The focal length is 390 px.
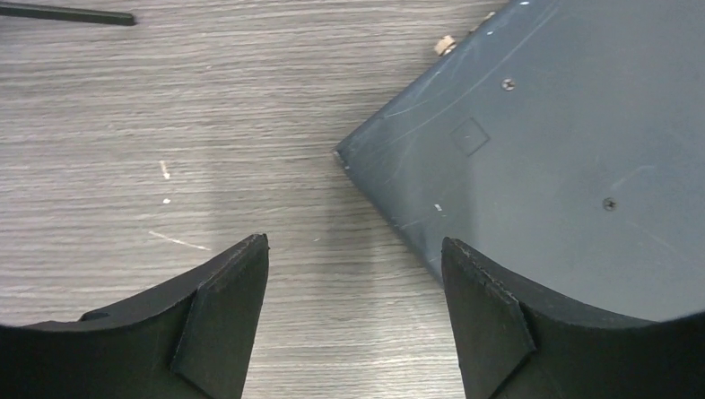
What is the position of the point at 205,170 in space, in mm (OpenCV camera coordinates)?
(-82, -16, 218)

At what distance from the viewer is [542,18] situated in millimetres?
172

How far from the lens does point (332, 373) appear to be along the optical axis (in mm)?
211

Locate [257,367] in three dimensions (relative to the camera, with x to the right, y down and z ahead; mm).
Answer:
(-52, 92, 213)

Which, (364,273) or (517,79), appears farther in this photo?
(364,273)

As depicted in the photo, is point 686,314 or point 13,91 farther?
point 13,91

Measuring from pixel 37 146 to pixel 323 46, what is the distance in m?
0.17

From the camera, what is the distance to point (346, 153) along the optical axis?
172 mm

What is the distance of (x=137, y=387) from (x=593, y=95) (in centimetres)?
19.5

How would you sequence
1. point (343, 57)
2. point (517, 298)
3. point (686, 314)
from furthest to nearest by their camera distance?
point (343, 57), point (686, 314), point (517, 298)

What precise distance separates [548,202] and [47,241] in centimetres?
26.5

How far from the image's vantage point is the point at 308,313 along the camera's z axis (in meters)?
0.21

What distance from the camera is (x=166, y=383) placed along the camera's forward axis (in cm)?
7.3

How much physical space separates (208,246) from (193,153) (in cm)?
5.3

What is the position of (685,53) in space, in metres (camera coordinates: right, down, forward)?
(0.151, -0.066, 0.170)

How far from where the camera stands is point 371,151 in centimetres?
17.1

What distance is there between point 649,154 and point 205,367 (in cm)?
19.4

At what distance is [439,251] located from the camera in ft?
0.55

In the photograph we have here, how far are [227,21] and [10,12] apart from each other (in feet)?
0.41

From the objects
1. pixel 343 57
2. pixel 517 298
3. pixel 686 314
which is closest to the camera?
pixel 517 298

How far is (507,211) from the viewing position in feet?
0.56

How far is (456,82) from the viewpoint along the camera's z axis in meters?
0.17
